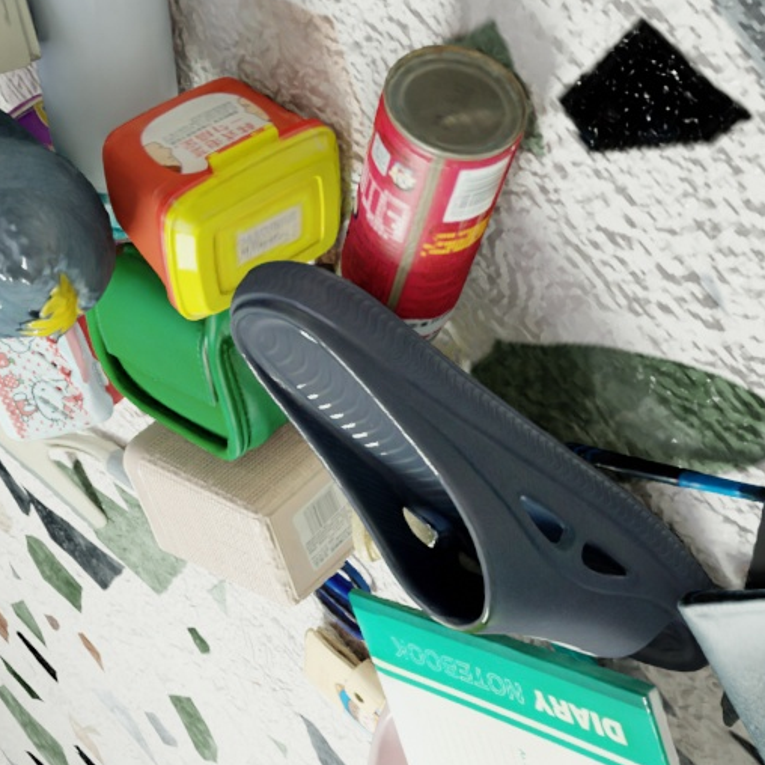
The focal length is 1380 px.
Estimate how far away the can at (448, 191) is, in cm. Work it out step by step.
Opposite edges: (482, 52), (377, 300)
Actual size ≈ 10.6 cm
Apparent size = √((482 − 377)² + (300 − 52)²) = 269 px
Distance from the camera = focal length × actual size ÷ apparent size = 1380 × 10.6 ÷ 269 = 54.4 cm
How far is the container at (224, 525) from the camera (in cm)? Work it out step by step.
Opposite edges: (143, 511), (352, 512)
Actual size ≈ 12.0 cm
Apparent size = √((352 − 143)² + (512 − 511)²) = 209 px
Distance from the camera = focal length × actual size ÷ apparent size = 1380 × 12.0 ÷ 209 = 79.2 cm
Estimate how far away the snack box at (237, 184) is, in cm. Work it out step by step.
Opposite edges: (129, 241), (333, 131)
Actual size ≈ 10.4 cm
Apparent size = √((333 − 129)² + (241 − 131)²) = 232 px
Distance from the camera = focal length × actual size ÷ apparent size = 1380 × 10.4 ÷ 232 = 61.9 cm
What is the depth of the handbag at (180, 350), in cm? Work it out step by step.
Opposite edges: (99, 299), (285, 423)
Actual size ≈ 12.1 cm
Apparent size = √((285 − 99)² + (423 − 299)²) = 224 px
Distance from the camera = focal length × actual size ÷ apparent size = 1380 × 12.1 ÷ 224 = 74.5 cm
